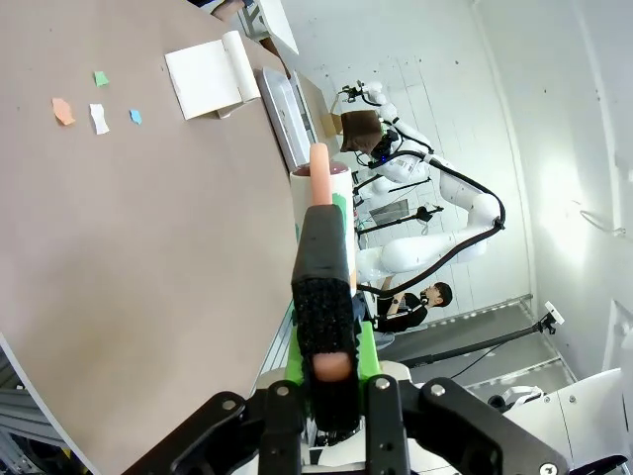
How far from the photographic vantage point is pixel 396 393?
10.3 centimetres

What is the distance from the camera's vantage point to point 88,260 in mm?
239

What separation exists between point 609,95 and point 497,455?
2.774m

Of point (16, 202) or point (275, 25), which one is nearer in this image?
point (16, 202)

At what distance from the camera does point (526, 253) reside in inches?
158.63

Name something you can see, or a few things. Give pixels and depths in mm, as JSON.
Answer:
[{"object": "scraps", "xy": [97, 118], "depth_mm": 268}]

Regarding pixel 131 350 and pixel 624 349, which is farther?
pixel 624 349

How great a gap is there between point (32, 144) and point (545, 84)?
3652mm

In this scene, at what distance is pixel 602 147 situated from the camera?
6.676 ft

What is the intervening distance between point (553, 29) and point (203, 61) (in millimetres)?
3166

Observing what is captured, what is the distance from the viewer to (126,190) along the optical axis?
0.298 metres

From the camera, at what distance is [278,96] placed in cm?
97.7

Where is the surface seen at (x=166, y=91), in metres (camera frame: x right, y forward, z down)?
(-0.202, 0.396, -0.211)

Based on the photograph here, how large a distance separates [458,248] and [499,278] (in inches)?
142.55

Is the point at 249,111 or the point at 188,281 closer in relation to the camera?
the point at 188,281

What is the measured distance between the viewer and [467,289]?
4.337 meters

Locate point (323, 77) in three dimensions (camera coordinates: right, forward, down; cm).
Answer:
(0.0, 409.4, -223.0)

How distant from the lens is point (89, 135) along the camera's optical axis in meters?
0.257
